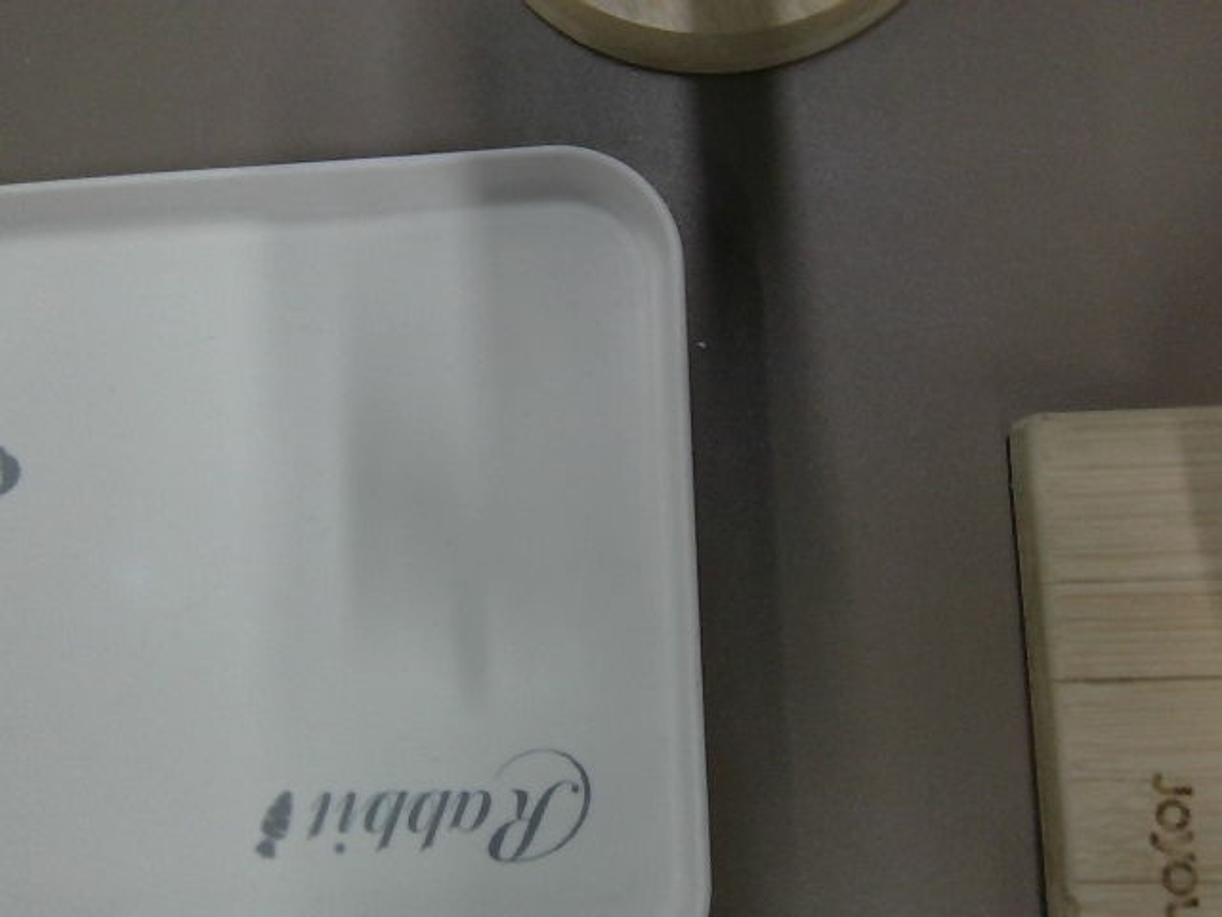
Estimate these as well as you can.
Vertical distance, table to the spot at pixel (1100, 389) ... 0.0 inches
